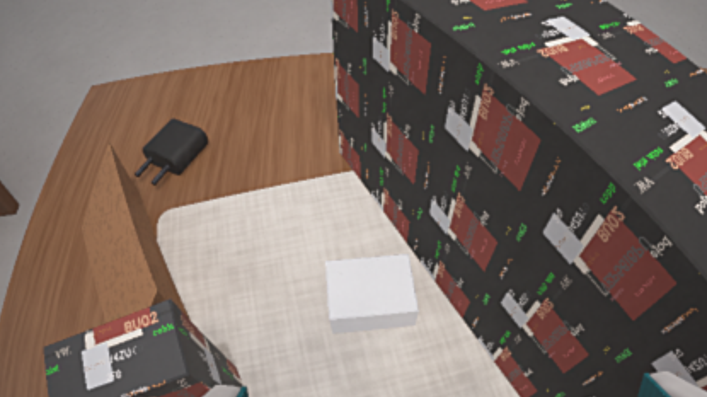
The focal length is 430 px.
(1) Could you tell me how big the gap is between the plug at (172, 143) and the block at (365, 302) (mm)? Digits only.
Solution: 136
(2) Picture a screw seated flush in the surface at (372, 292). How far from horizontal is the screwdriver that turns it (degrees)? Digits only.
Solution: 90
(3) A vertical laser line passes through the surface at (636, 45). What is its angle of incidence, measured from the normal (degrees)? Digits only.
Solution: 0
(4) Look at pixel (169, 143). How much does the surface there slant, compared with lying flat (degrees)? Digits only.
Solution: 1
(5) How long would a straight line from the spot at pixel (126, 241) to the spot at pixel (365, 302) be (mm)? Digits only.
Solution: 133
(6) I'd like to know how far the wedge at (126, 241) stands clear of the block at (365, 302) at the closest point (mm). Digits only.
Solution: 78
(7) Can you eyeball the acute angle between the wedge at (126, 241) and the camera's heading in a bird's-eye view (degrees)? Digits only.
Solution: 31
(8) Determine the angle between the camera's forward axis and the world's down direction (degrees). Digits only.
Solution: 38
